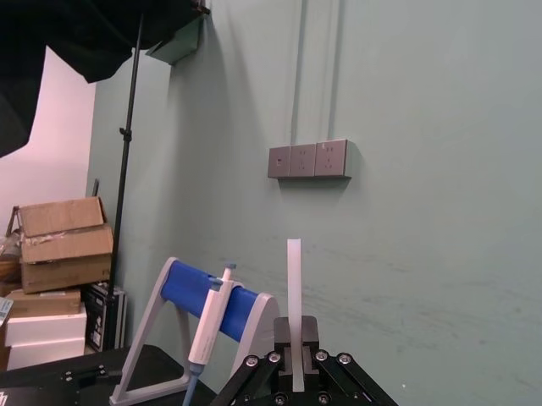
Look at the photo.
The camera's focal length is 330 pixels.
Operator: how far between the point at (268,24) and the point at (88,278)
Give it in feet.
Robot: Close to 5 ft.
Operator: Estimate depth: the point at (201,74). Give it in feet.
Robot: Its depth is about 4 ft.
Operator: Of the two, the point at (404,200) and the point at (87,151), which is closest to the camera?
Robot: Looks like the point at (404,200).
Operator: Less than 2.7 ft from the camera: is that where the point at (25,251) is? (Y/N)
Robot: N
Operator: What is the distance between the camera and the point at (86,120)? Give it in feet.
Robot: Its depth is about 8 ft.
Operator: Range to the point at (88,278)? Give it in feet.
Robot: Roughly 6 ft from the viewpoint.
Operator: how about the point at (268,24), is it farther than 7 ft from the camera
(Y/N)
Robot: N
